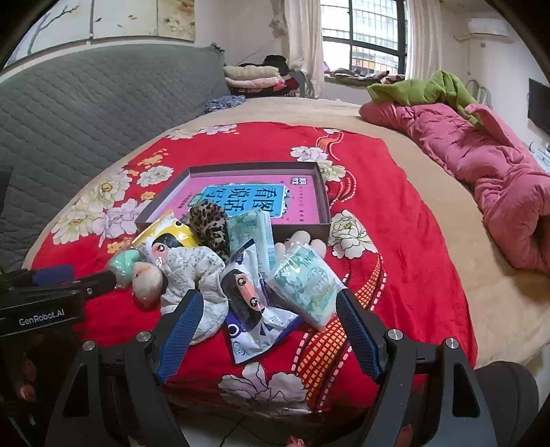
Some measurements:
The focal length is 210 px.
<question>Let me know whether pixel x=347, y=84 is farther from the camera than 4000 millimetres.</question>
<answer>no</answer>
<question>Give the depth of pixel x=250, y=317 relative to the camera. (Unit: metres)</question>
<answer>0.181 metres</answer>
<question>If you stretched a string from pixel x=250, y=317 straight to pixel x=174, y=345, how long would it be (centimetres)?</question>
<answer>11.2 centimetres</answer>
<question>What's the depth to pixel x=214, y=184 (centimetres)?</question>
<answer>43.7 centimetres</answer>
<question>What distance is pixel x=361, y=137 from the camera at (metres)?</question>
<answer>0.629 metres</answer>
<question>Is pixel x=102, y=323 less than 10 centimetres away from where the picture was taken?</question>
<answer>no</answer>
